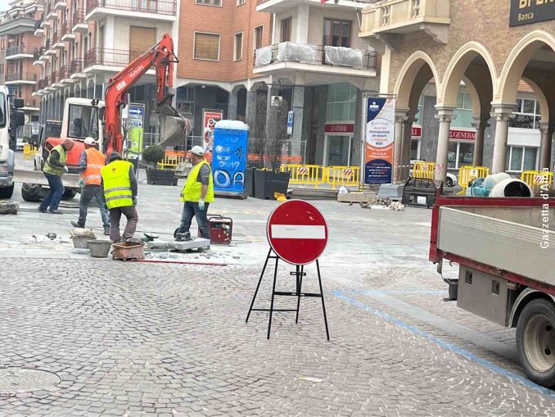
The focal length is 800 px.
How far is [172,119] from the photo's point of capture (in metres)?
21.0

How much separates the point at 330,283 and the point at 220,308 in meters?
2.68

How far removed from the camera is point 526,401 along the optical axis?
6164 millimetres

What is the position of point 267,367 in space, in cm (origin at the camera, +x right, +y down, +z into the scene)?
(-8, 132, 661)

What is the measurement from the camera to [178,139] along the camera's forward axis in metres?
21.1

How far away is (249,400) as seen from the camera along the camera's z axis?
18.7 feet

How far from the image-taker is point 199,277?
10.9 meters

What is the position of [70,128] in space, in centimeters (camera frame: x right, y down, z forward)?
(-690, -268, 2656)

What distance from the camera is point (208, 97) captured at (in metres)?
49.7

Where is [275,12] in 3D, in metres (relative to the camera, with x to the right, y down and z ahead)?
(-0.11, -10.19, 41.47)

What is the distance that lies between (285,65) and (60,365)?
3305 cm

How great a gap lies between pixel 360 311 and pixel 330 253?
498 centimetres

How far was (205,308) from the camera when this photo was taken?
29.1 ft

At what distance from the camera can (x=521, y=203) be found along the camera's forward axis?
852cm

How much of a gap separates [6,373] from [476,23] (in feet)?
77.9

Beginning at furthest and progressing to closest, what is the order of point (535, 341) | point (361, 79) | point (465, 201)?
point (361, 79) → point (465, 201) → point (535, 341)

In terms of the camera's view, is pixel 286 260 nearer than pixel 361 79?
Yes

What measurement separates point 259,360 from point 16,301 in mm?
3115

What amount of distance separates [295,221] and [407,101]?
83.1ft

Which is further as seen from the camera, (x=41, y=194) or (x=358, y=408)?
(x=41, y=194)

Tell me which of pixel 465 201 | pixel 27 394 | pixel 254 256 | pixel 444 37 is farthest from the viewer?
pixel 444 37

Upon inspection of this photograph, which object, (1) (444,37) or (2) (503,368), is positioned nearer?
(2) (503,368)

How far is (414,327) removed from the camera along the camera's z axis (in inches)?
340
